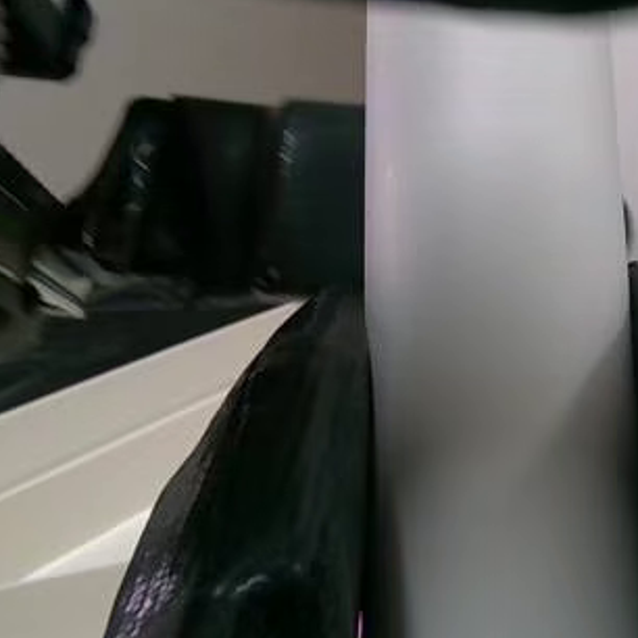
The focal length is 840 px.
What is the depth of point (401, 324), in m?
0.078
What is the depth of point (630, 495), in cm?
7.4
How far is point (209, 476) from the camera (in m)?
0.063
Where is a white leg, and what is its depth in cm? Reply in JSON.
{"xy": [511, 618], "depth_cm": 6.9}
